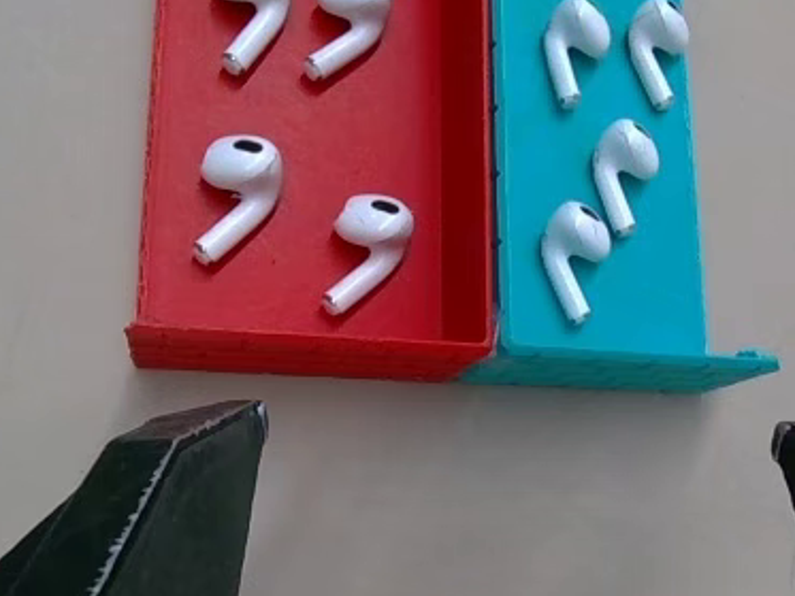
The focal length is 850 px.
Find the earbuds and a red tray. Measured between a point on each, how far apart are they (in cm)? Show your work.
Earbuds: pixel (252, 169), depth: about 18.5 cm
Red tray: pixel (182, 196), depth: about 18.9 cm
Offset across the image: about 1.8 cm
Depth offset = 18.9 - 18.5 = 0.4 cm
Total distance = sqrt(offset across the image^2 + depth offset^2) = sqrt(1.8^2 + 0.4^2) = 1.8 cm
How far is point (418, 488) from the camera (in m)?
0.19
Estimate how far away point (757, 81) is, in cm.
25.5
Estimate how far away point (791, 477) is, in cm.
10.2
